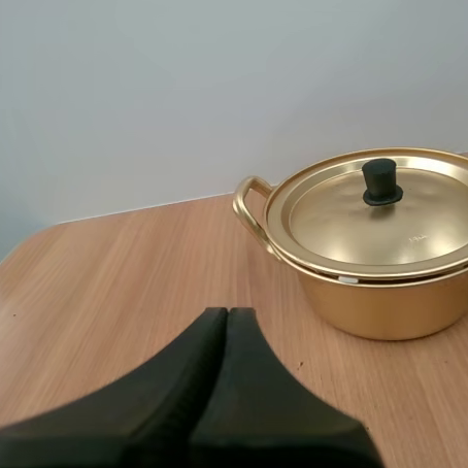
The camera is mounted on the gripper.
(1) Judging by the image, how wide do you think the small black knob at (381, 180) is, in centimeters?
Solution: Around 2.1 centimeters across.
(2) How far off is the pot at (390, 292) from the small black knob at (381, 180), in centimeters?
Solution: Approximately 7.7 centimeters.
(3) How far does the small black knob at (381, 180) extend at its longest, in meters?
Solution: 0.032 meters or so.
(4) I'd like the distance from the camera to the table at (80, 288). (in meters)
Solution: That's 0.387 meters.
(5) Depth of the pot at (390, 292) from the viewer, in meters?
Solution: About 0.231 meters from the camera.
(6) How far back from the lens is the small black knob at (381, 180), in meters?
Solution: 0.267 meters from the camera.
